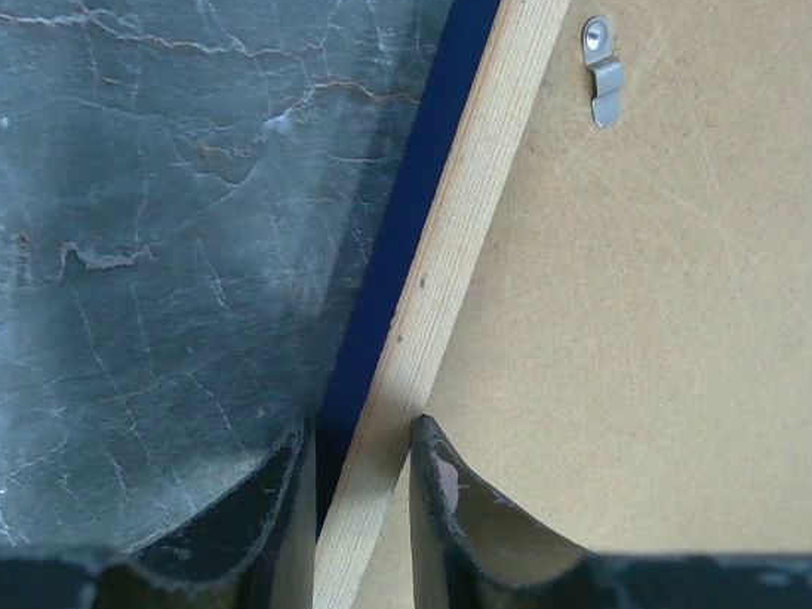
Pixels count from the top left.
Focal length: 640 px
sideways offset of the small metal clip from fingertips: right: 5.4 centimetres
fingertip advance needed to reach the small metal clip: 5.7 centimetres
